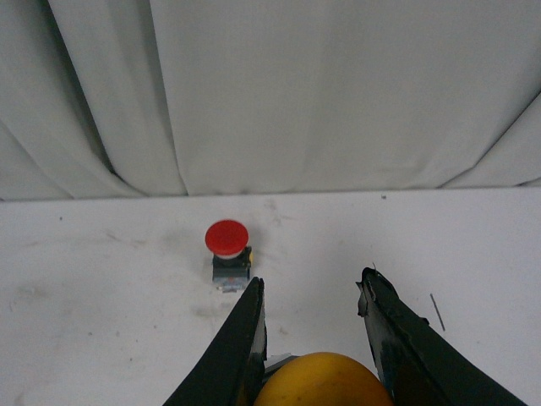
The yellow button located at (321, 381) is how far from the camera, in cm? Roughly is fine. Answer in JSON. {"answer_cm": 7}
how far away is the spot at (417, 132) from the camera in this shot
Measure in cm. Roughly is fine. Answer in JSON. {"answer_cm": 34}
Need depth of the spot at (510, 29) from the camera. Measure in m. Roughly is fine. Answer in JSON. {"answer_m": 0.25}
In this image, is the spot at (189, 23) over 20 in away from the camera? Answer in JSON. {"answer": false}
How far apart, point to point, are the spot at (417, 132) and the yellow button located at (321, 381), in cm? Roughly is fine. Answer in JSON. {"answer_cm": 32}
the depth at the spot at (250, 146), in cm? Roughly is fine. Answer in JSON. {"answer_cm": 34}
